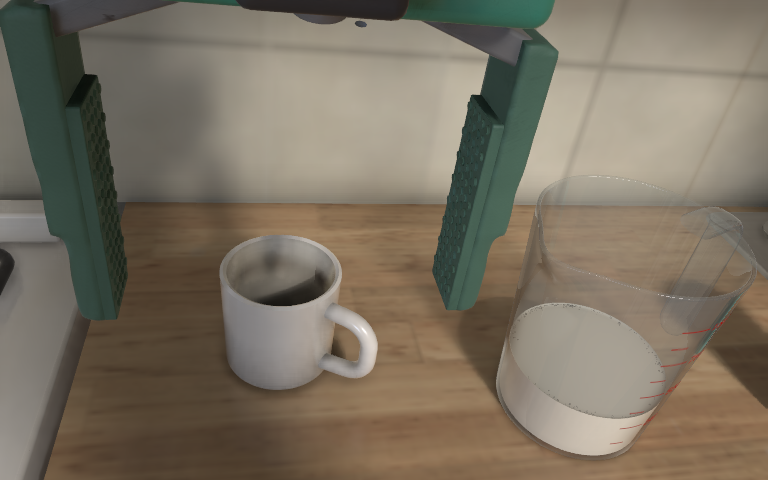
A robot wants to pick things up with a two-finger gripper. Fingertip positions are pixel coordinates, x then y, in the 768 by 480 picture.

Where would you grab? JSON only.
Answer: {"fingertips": [[219, 338], [350, 300]]}

